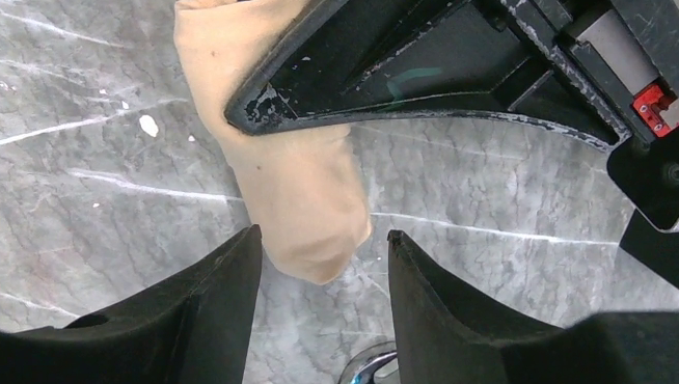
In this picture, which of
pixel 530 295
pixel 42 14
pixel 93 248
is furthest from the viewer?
pixel 530 295

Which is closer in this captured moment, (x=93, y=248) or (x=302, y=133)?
(x=302, y=133)

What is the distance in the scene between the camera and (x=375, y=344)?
0.258m

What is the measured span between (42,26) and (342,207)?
0.113 metres

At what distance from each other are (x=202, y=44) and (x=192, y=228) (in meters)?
0.086

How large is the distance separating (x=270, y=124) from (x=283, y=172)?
0.020 metres

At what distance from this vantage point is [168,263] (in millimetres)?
191

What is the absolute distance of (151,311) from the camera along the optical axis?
0.079m

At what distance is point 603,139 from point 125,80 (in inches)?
6.17

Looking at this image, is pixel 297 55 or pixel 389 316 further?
pixel 389 316

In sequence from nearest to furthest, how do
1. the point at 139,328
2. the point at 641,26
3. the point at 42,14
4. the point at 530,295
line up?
the point at 139,328 < the point at 641,26 < the point at 42,14 < the point at 530,295

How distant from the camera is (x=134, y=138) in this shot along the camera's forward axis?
0.530 feet

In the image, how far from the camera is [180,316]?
0.078 m

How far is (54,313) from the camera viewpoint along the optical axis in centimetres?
18.6

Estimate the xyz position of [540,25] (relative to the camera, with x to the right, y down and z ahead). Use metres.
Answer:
(0.050, -0.041, 0.110)

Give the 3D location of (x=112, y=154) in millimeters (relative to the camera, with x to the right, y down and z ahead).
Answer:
(-82, -14, 162)

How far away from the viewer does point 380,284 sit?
23.6cm

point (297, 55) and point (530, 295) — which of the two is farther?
point (530, 295)

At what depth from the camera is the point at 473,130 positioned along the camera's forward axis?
206 mm

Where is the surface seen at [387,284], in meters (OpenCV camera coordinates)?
(0.025, 0.049, 0.238)

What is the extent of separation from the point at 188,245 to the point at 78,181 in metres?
0.049

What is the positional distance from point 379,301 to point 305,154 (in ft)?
0.390

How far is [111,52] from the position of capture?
0.146 meters
